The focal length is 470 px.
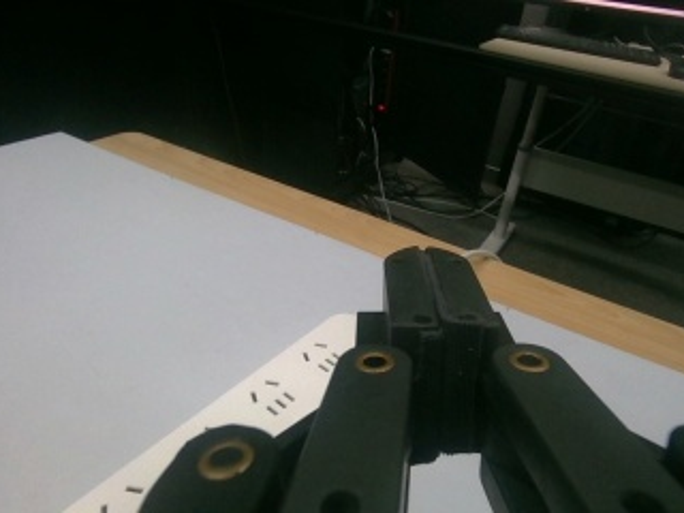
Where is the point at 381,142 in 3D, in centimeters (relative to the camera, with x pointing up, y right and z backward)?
(52.4, 18.4, -212.3)

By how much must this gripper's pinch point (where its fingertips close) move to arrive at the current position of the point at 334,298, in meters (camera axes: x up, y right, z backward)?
(-0.026, -0.022, -0.278)

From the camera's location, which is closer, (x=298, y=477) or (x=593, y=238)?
(x=298, y=477)

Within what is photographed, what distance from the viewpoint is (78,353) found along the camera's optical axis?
0.320 m

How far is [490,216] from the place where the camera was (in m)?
2.036

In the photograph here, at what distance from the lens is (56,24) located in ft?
3.287

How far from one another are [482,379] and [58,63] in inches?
48.27

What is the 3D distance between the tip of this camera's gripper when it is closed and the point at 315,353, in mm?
193

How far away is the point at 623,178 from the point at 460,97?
2.321 ft

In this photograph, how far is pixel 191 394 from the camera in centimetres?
29.9

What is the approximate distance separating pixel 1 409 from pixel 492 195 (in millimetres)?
2038

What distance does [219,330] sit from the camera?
348 millimetres

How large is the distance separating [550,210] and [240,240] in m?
1.942

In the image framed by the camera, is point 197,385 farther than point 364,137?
No

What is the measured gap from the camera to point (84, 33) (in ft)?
3.487

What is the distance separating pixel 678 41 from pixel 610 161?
0.515m

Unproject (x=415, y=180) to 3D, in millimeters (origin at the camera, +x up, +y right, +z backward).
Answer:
(371, 364, -2257)

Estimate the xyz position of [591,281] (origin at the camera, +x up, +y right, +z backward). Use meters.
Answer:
(-0.090, 0.910, -1.635)

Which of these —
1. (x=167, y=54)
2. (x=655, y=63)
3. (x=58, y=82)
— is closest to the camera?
(x=58, y=82)

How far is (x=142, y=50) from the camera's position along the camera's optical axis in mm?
1214

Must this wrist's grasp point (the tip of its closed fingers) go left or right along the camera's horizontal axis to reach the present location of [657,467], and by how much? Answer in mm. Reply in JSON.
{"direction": "right", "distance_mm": 19}

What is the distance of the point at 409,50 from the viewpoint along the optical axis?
1.108 m

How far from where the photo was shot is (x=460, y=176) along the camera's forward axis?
200.6 cm

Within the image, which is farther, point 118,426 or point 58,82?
point 58,82

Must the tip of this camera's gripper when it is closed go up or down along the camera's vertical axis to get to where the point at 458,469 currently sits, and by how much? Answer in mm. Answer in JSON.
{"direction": "down", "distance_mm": 117}

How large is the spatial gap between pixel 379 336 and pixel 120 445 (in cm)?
24.3

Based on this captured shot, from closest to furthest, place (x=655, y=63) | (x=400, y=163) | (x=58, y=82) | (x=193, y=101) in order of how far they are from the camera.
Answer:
(x=58, y=82) < (x=655, y=63) < (x=193, y=101) < (x=400, y=163)
